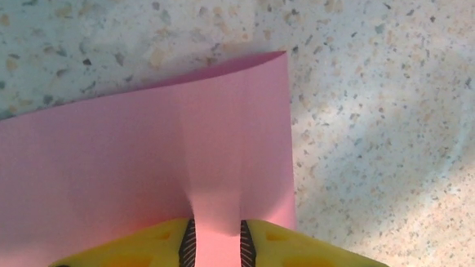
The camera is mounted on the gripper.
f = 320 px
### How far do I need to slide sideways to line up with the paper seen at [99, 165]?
3.0 cm to the left, approximately.

